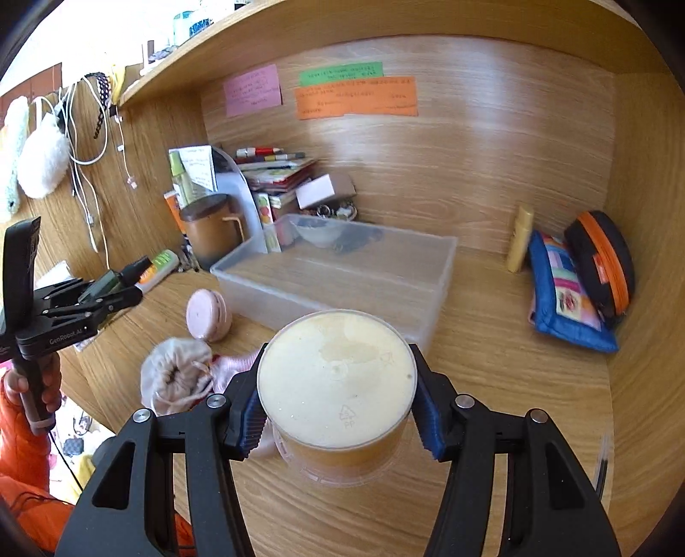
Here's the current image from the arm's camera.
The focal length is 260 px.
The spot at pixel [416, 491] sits 15.4cm from the camera.
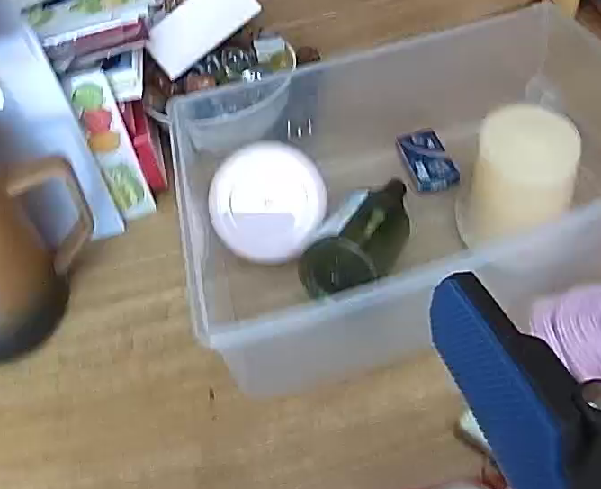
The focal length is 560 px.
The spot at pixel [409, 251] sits 30.6cm from the camera.
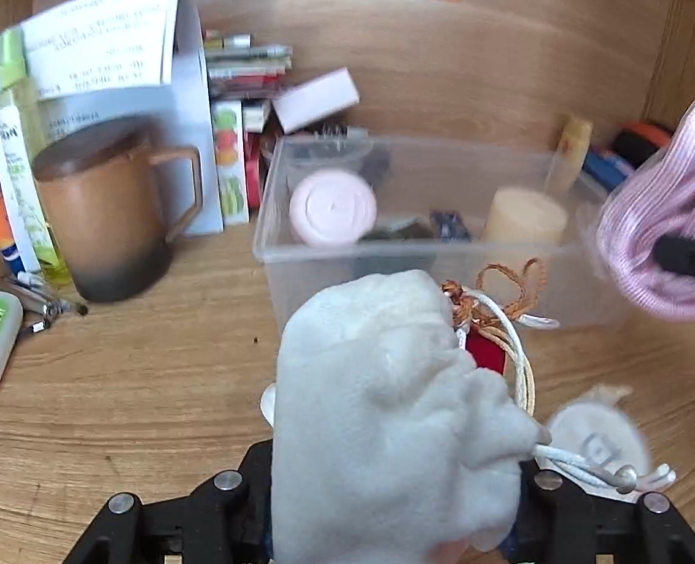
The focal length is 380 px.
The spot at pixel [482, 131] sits 41.1cm from the camera.
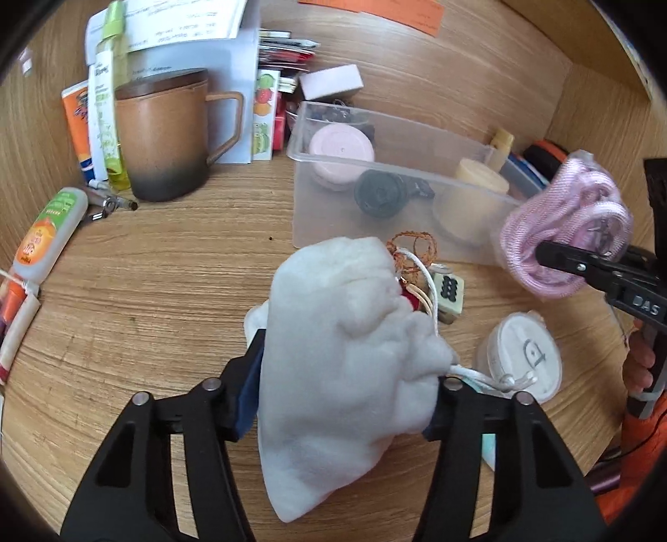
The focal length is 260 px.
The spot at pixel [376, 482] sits 8.9cm from the camera.
